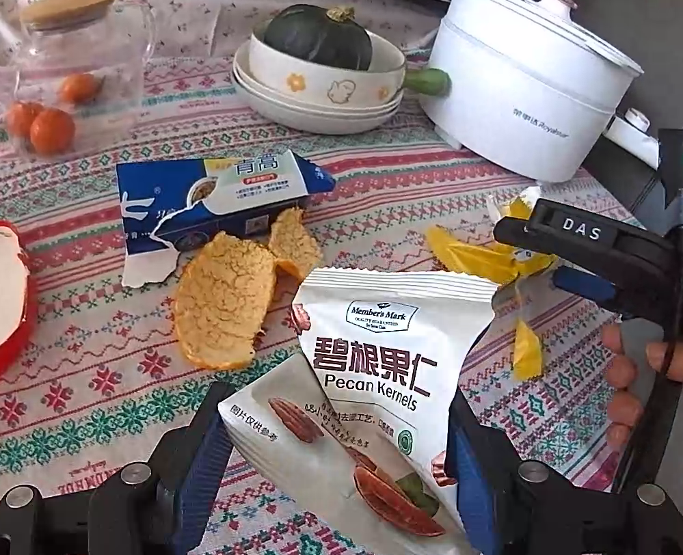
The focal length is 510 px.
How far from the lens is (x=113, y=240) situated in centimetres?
24.5

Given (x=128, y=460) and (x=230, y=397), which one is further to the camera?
(x=128, y=460)

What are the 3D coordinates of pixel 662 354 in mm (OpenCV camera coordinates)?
(164, 38, 166)

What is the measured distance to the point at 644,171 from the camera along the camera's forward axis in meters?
0.531

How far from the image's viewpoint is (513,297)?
0.968 feet

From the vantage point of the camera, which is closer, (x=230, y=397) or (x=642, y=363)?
(x=230, y=397)

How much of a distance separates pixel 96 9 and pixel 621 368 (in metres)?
0.433

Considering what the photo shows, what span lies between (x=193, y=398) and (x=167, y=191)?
12.0 centimetres

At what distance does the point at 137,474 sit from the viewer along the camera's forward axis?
2.60 inches

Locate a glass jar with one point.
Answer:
(84,42)

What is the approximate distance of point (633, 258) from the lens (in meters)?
0.164

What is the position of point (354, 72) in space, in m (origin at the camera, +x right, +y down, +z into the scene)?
(0.011, -0.169, 0.318)

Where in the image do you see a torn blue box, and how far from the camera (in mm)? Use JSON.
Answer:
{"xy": [221, 199], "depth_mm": 234}

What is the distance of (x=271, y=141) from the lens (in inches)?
13.98

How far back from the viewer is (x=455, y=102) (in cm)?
39.3

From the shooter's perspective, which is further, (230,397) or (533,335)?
(533,335)

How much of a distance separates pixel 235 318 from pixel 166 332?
0.134 feet

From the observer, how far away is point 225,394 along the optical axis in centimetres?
10.0

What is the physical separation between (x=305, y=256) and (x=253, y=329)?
64 mm

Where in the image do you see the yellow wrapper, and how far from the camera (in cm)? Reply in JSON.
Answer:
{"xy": [480, 253], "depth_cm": 27.8}
